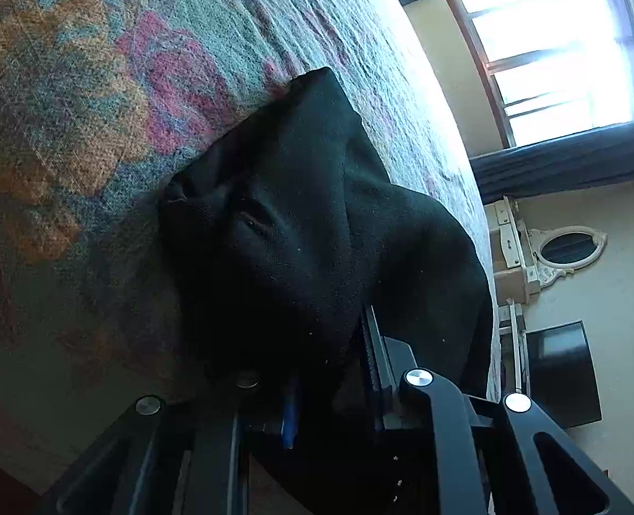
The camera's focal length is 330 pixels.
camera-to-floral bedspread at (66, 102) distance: 0.07 metres
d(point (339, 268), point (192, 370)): 0.06 metres
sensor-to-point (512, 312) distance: 2.11 metres
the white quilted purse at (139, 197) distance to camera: not visible
